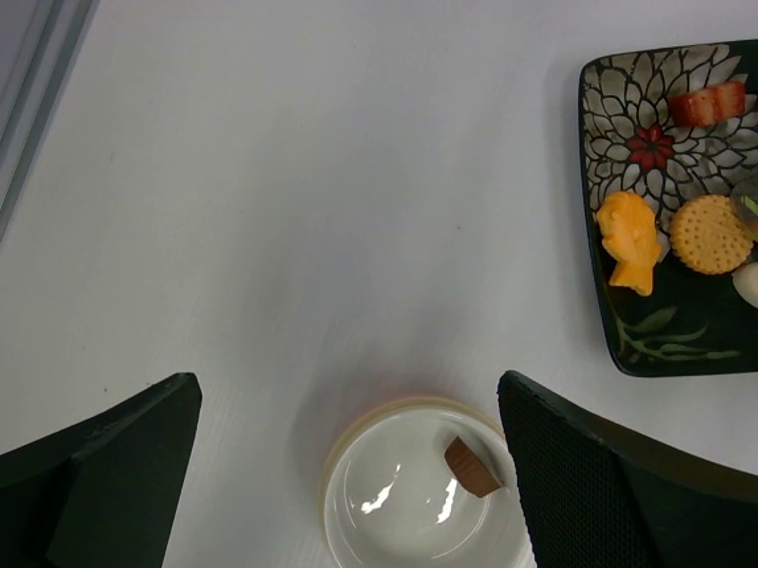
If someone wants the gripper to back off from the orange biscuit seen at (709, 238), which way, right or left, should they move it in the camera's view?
left
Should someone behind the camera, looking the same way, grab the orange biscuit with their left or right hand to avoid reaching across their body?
right
